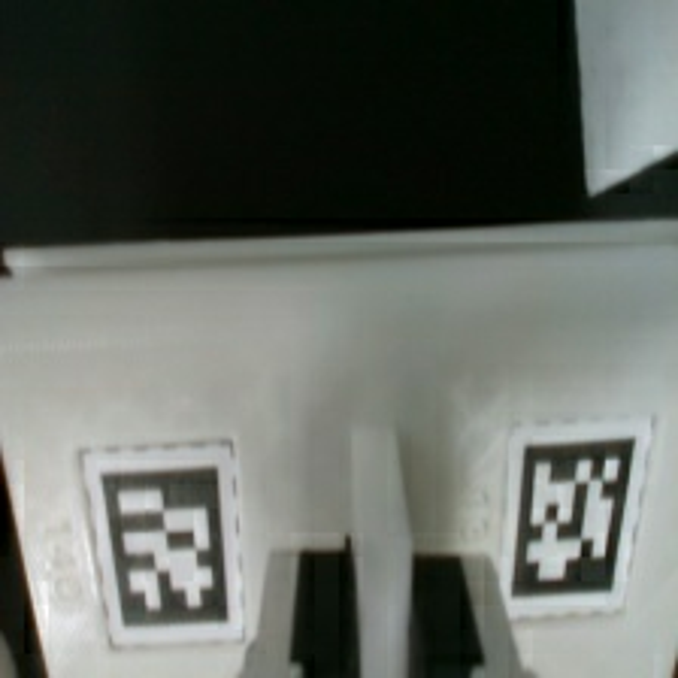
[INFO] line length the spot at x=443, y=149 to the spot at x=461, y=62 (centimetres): 1.1
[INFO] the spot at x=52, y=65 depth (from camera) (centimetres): 10.6
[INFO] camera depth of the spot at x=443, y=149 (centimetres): 11.3
